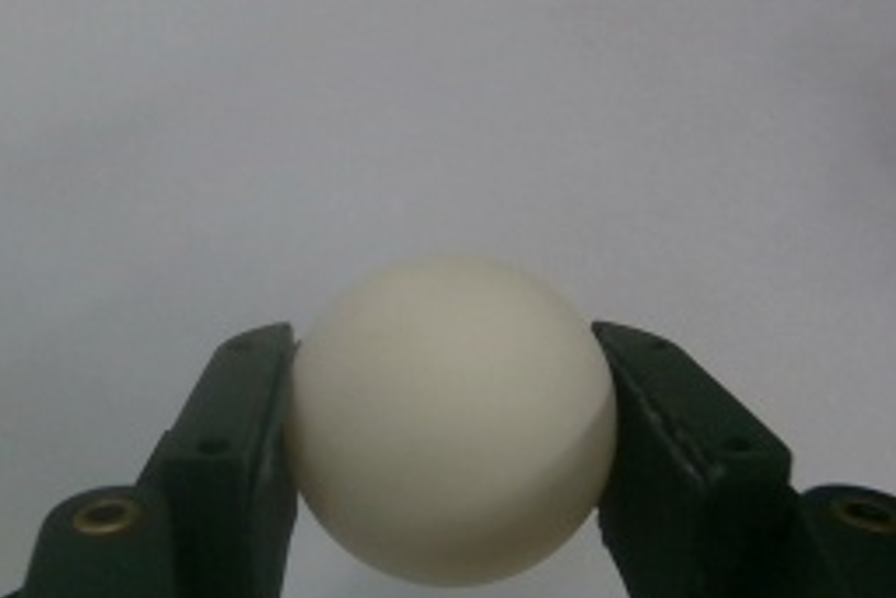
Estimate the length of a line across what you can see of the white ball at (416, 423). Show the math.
True size ≈ 3.5 cm
Edges: (288, 423), (614, 423)
Size in pixels = 614 - 288 = 326 px
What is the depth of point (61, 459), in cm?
18.3
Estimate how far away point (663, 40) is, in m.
0.324
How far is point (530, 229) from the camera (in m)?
0.254
